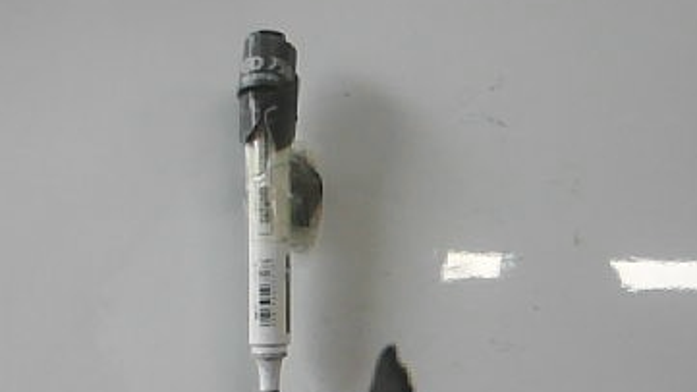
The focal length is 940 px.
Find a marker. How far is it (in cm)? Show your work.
Location: (269, 60)
Edges: (258, 386), (270, 31)
Size in pixels = √((270 − 258)² + (386 − 31)²) = 355 px
Actual size ≈ 12.2 cm
Depth = focal length × actual size ÷ size in pixels = 940 × 12.2 ÷ 355 = 32.3 cm
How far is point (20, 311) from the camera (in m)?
0.353
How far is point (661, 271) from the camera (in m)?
0.352
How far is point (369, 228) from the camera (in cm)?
35.5
